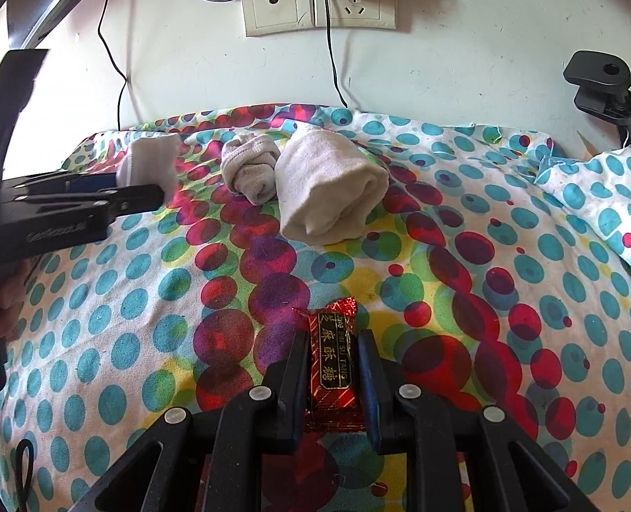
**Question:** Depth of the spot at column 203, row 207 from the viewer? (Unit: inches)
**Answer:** 8.5 inches.

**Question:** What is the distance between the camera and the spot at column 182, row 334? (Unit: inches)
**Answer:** 5.5 inches.

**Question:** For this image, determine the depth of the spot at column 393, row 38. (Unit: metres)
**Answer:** 0.220 metres.

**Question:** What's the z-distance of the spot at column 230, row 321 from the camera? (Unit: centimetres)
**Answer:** 14.3 centimetres.

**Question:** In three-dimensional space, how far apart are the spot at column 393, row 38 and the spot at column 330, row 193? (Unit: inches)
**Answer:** 8.8 inches.

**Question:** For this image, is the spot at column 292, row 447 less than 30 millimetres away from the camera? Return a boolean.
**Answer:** False

